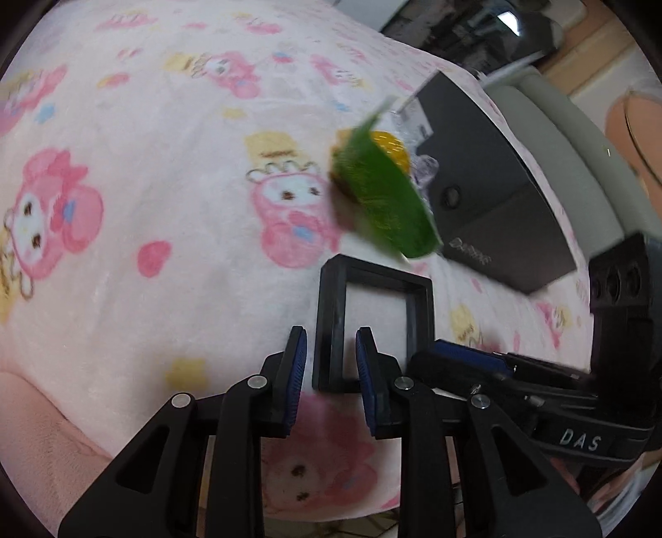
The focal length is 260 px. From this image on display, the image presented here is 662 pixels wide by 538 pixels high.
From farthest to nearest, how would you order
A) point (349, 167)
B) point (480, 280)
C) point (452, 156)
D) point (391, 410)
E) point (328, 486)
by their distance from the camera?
point (480, 280)
point (452, 156)
point (349, 167)
point (328, 486)
point (391, 410)

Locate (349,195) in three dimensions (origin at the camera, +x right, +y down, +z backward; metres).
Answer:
(0.014, -0.049, -0.167)

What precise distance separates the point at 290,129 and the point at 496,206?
17.1 centimetres

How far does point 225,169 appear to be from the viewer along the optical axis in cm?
12.7

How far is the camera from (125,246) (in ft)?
0.281

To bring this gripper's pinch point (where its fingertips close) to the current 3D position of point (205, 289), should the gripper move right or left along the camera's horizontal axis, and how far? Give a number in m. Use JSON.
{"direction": "left", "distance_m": 0.054}

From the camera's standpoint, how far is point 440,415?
0.064 metres

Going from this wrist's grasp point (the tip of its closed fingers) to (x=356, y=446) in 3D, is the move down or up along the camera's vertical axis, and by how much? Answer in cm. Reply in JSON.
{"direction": "down", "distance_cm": 5.6}

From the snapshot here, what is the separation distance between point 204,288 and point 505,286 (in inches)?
13.67

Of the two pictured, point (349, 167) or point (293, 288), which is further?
point (349, 167)

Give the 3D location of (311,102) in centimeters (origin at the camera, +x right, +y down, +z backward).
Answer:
(-1.7, -15.6, -20.0)

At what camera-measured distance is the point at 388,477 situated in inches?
4.27

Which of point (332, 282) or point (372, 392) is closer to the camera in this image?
point (372, 392)

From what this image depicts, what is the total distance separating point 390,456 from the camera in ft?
0.370

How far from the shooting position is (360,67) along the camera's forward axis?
329mm

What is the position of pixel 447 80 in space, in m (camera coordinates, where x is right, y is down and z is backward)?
(0.149, -0.237, -0.228)

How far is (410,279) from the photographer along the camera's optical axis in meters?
0.148

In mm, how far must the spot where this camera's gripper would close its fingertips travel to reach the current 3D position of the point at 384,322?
35

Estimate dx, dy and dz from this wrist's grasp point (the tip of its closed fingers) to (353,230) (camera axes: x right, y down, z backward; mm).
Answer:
(15, -59, -28)

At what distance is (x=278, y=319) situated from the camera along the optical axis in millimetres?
113

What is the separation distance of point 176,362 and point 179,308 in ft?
0.073

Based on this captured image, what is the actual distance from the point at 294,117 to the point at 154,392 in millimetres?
203

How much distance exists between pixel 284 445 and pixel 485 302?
0.228m

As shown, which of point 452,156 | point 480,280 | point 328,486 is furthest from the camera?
point 480,280

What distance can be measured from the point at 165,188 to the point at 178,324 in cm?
6.9

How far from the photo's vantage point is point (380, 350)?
13.4 cm

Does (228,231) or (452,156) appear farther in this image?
(452,156)
